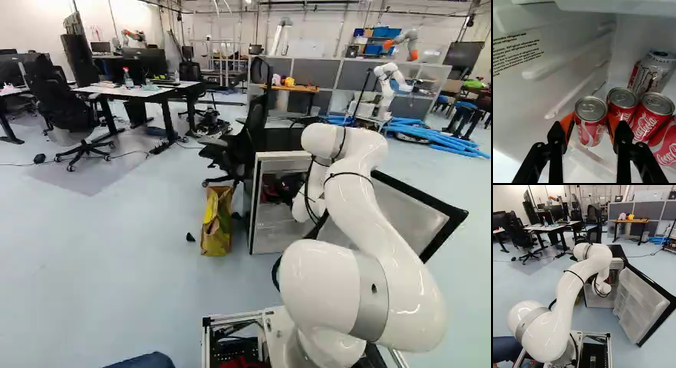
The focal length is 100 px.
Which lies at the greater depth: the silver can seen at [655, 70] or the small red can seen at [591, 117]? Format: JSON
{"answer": "silver can"}
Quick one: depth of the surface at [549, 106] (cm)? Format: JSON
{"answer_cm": 17.9}
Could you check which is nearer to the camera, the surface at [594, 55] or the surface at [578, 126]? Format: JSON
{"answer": "surface at [578, 126]"}
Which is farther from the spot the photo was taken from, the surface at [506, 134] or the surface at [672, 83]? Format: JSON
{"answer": "surface at [672, 83]"}
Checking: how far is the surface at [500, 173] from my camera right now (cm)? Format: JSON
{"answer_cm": 48.5}
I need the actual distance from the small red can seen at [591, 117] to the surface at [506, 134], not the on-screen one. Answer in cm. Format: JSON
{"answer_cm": 11.5}
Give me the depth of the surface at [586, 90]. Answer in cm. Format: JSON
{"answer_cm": 27.2}
